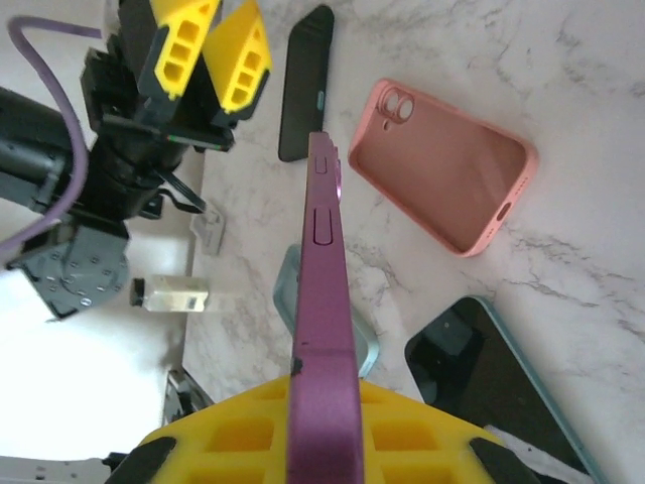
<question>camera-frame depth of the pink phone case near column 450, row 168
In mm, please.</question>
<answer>254 mm</answer>
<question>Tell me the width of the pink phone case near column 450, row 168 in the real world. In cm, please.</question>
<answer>7.5 cm</answer>
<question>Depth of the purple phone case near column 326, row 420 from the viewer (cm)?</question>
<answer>5.7 cm</answer>
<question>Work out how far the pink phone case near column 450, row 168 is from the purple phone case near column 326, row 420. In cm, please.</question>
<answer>22.6 cm</answer>
